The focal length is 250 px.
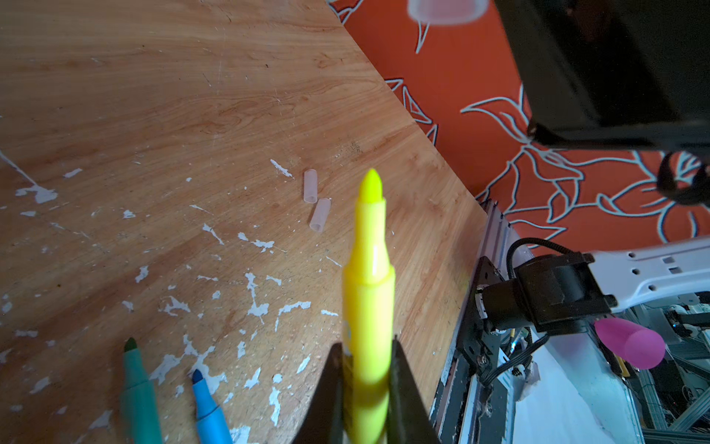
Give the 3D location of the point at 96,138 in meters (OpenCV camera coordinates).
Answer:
(-0.204, -0.055, 0.192)

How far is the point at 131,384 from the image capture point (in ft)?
0.48

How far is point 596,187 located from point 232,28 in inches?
28.32

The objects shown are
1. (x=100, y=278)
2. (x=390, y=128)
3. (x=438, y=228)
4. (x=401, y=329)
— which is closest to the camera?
(x=100, y=278)

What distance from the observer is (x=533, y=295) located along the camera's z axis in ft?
1.04

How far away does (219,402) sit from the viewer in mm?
170

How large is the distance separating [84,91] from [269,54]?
221 millimetres

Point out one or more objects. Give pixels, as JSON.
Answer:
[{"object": "yellow pen", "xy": [368, 269]}]

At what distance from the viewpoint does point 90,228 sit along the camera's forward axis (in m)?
0.17

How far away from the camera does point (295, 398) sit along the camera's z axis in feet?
0.64

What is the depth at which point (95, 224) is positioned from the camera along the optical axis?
17.1 centimetres

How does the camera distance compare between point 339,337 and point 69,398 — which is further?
point 339,337

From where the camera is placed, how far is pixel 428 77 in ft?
1.93

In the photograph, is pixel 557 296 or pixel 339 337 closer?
pixel 339 337

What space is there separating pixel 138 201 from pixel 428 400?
0.32 meters

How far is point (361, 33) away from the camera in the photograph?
621mm

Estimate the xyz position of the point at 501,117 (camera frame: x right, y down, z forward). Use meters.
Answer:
(0.316, -0.202, 0.554)

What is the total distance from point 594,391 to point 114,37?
91.2 centimetres
